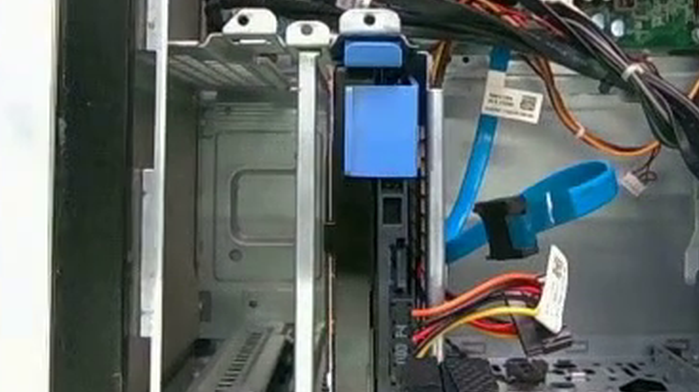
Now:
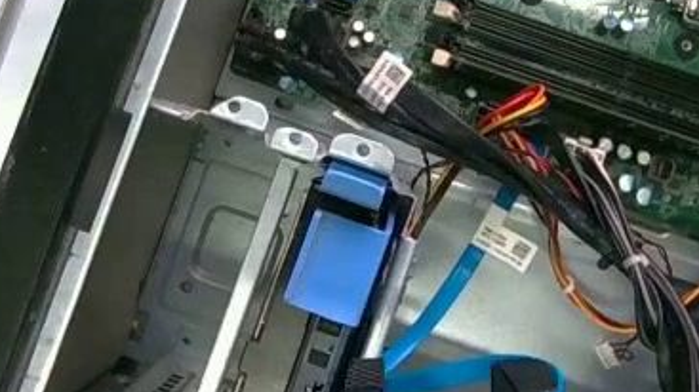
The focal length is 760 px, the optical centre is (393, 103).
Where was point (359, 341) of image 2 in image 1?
[421, 194]
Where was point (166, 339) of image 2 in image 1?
[234, 310]
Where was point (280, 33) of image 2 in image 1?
out of view
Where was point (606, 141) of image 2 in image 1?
out of view
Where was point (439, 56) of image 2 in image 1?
out of view
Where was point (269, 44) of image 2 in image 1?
out of view
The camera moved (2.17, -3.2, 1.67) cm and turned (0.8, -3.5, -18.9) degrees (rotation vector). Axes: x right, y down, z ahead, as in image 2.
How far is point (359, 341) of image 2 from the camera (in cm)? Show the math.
Match in image 1: (421, 194)
Lens distortion: small
With the camera's turn undone = (421, 194) rotated by (-0.8, 3.5, 18.9) degrees = (434, 217)
Disparity in y = 217 - 341 = -124 px
Pixels from centre = 217 - 103 = 114 px
Depth = (focal length × move down - pixels from centre × move ahead) / disparity = (760 × (-3.2) - 114 × 1.67) / (-124) = (-2432 - 190.38) / (-124) = -2622.38 / (-124) = 21.1 cm
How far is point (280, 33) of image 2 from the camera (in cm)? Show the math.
Match in image 1: out of view, so can't triangulate
Depth by eye ≈ 33.4 cm
